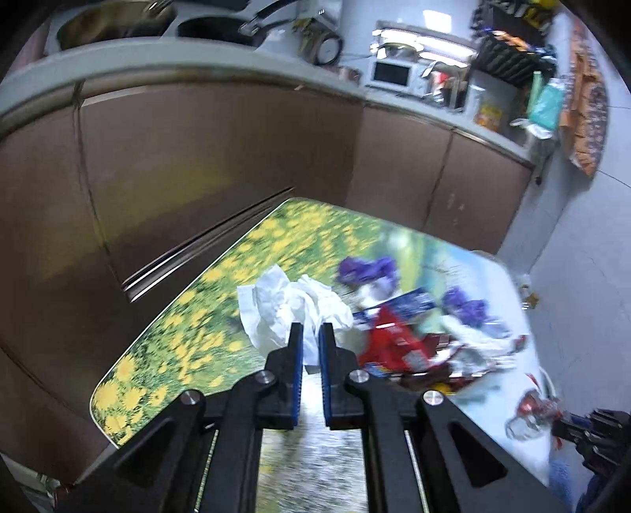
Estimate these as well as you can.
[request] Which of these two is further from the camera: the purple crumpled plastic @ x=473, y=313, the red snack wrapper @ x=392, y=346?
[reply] purple crumpled plastic
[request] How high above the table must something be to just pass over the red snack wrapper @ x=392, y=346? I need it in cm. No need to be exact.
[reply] 8
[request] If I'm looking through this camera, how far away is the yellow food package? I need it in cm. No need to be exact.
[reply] 100
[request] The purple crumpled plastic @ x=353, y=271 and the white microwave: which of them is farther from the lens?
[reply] white microwave
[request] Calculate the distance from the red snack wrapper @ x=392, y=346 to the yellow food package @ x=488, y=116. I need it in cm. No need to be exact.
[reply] 166
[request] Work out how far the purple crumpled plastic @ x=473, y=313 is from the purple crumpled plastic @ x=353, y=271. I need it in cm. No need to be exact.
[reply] 20
